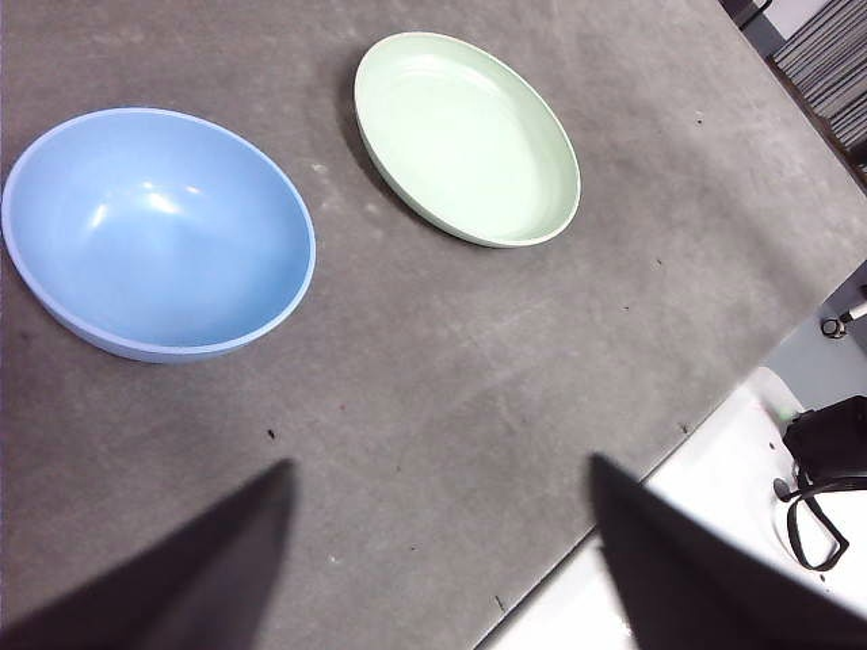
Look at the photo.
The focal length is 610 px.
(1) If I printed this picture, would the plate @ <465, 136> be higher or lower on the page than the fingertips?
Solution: In the picture, the plate @ <465, 136> appears higher than the fingertips.
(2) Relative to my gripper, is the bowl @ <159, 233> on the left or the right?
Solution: Going by the photo, left.
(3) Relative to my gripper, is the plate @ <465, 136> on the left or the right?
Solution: Going by the photo, right.
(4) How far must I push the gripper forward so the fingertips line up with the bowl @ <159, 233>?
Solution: Around 22.3 cm to go.
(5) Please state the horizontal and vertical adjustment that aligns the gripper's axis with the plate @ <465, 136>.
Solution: Shift 1.7 cm to the right and 4.0 cm up.
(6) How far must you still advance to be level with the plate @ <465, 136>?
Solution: The plate @ <465, 136> is 41.8 cm ahead.
